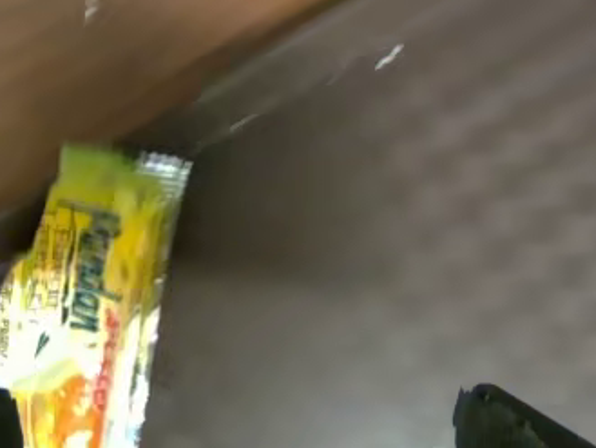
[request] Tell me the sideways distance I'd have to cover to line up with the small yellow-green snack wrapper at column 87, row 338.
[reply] left by 0.045m
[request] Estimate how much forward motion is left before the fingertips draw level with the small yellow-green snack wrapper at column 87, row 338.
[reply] 0.075m
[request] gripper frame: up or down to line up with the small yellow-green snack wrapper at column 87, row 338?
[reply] down
